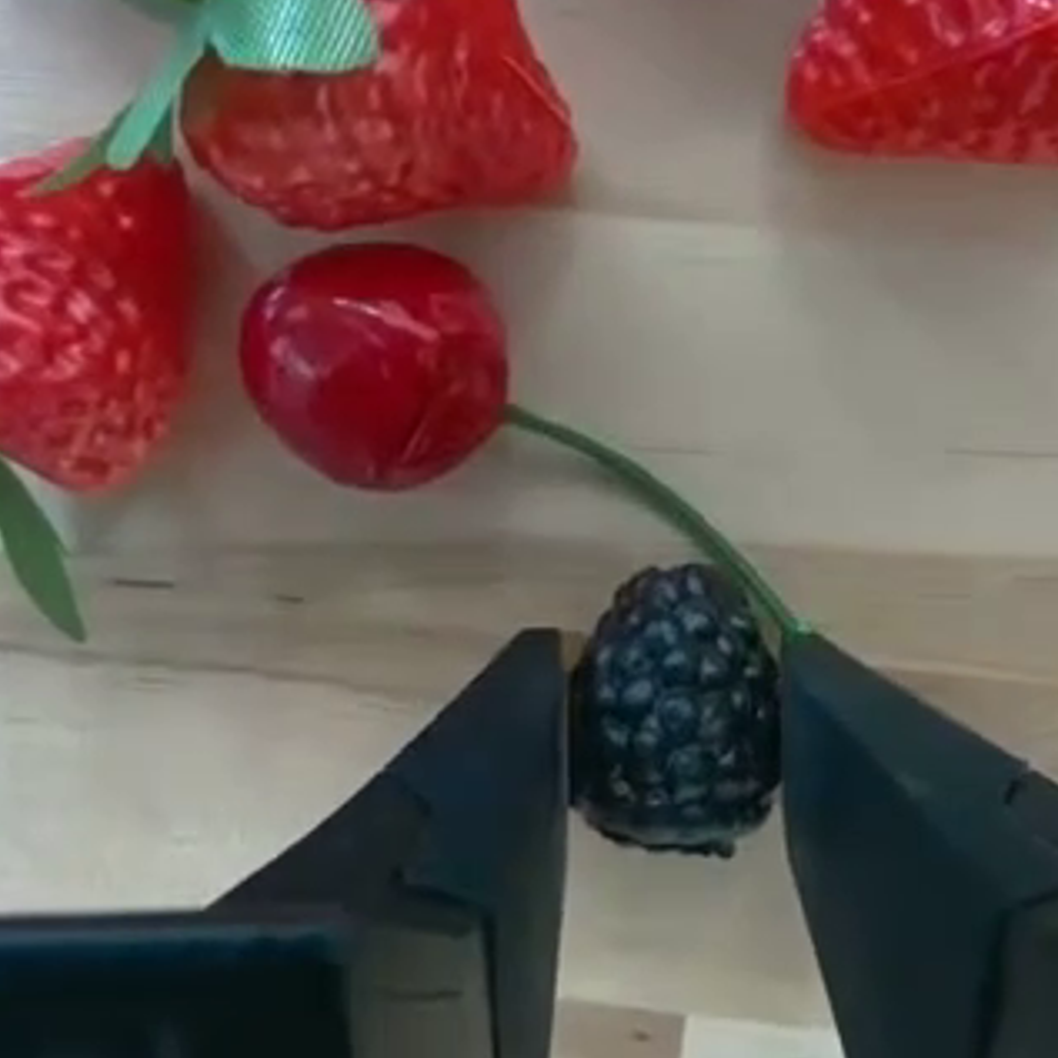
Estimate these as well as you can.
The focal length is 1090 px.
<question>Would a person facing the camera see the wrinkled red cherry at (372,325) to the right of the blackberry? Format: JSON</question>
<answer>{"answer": "yes"}</answer>
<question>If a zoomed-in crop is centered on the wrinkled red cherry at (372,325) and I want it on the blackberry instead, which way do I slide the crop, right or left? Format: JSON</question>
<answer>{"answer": "right"}</answer>
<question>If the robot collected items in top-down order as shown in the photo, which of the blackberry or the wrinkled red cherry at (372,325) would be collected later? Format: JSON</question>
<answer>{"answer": "the blackberry"}</answer>
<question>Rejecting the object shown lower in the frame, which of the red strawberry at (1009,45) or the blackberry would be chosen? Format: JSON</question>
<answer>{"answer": "the red strawberry"}</answer>
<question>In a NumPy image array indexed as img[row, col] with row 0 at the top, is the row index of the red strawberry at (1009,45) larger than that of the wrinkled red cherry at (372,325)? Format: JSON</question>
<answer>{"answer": "no"}</answer>
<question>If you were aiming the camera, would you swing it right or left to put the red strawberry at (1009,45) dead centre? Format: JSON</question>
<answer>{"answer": "right"}</answer>
